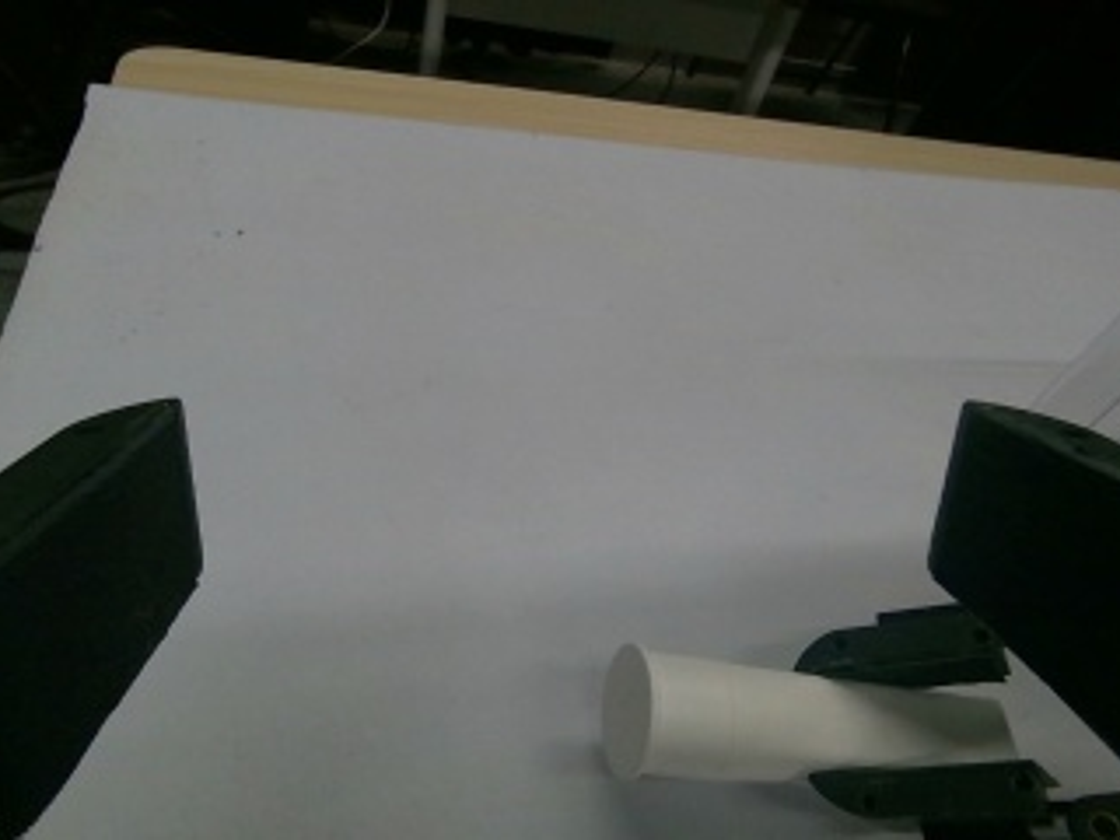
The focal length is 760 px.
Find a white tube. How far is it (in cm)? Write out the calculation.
Position in the image: (719, 722)
Edge pixels: (603, 712), (1002, 712)
Span in pixels = 1002 - 603 = 399 px
Physical span ≈ 9.0 cm
Depth = focal length · physical span / span in pixels = 760 · 9.0 / 399 = 17.1 cm
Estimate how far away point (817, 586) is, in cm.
22.5
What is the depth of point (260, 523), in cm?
20.1
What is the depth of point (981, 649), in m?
0.154
